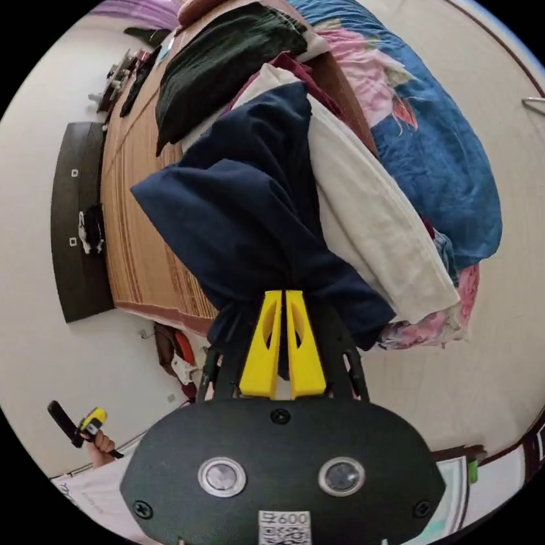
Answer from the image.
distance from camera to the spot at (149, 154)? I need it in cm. 58 cm
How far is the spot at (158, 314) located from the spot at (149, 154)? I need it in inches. 27 in
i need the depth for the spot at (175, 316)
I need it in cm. 63 cm
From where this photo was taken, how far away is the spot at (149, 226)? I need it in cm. 64 cm
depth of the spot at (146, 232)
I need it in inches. 27 in
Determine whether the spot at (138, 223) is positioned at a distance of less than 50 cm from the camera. nope
